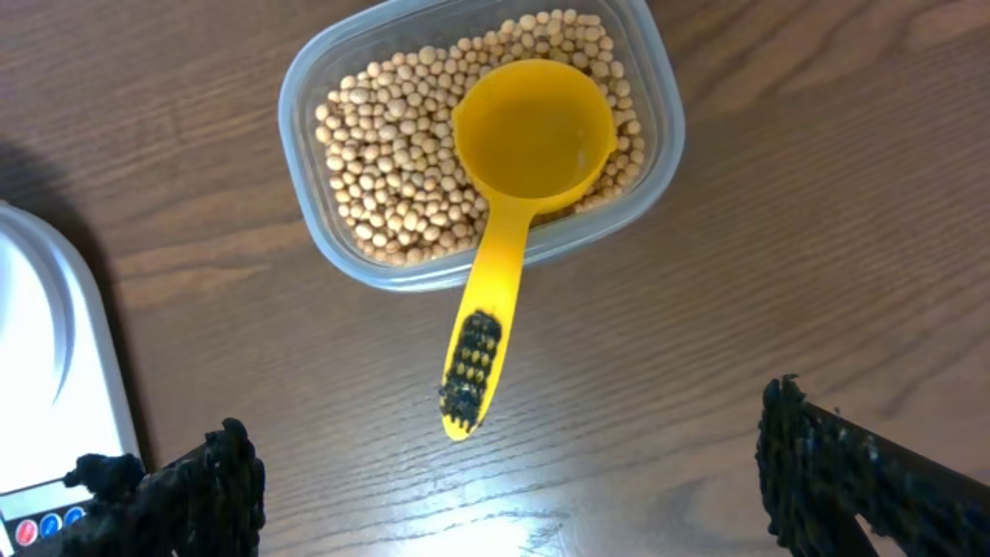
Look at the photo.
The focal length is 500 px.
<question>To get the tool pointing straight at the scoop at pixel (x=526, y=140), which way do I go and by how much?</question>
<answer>right: 1.5 cm and up: 3.4 cm</answer>
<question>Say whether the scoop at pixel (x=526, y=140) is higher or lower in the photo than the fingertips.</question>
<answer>higher</answer>
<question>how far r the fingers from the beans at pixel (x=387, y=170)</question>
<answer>around 16.0 cm</answer>
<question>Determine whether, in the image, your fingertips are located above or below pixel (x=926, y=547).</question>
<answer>above</answer>
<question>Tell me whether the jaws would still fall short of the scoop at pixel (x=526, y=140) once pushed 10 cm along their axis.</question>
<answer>yes</answer>
